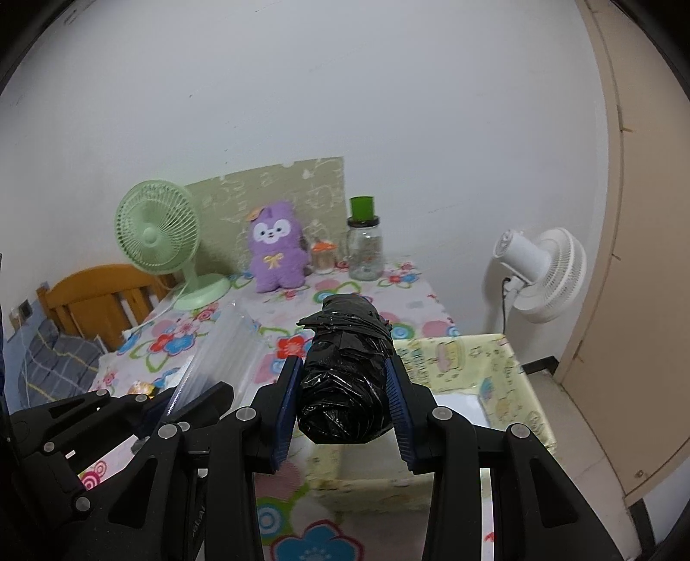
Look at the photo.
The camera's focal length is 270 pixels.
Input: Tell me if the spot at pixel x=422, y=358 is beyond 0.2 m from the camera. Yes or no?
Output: yes
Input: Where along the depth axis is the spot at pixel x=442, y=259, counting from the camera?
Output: 0.772 m
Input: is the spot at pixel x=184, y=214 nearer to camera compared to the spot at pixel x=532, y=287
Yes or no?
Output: yes
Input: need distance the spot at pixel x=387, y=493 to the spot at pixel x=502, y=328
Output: 0.986 m
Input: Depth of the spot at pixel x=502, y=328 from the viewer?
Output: 0.915 m
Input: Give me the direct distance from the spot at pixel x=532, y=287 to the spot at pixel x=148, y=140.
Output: 1.175 m
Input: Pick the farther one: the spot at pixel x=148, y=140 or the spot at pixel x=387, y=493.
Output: the spot at pixel x=148, y=140
